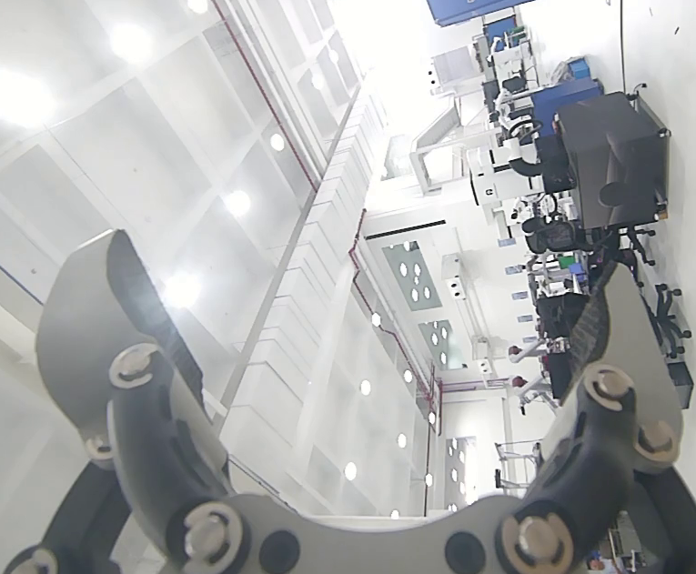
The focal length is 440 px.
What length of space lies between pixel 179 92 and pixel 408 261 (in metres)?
3.965

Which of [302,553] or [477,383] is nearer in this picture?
[302,553]

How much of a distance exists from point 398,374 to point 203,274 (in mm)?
4022

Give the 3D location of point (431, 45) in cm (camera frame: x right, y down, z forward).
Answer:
(135.1, -393.8, 664.6)

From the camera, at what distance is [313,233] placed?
6130mm

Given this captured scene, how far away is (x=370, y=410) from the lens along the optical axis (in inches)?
278.43

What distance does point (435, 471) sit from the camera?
303.18 inches

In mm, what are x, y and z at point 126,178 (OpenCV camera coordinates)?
(-2119, -1036, 4209)

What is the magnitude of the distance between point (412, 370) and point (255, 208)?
398.9cm

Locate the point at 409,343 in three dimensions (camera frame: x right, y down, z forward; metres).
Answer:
(1.080, 0.974, 7.646)

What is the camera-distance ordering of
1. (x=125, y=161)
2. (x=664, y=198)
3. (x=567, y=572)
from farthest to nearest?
(x=125, y=161), (x=664, y=198), (x=567, y=572)

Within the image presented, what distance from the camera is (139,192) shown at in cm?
432.5

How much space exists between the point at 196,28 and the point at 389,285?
14.675 ft

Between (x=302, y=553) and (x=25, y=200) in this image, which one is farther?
(x=25, y=200)

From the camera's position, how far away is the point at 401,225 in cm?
662.9

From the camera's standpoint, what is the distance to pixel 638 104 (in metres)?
2.774

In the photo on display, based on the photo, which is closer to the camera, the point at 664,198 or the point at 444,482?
the point at 664,198

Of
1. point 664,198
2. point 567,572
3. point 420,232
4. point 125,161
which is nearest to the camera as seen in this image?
point 567,572

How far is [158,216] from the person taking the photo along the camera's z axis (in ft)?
14.882

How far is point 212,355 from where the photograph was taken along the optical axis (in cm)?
517.8

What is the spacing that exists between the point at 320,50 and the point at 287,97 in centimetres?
145.7

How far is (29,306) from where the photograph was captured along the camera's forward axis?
2821mm

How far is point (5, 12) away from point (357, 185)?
184.54 inches
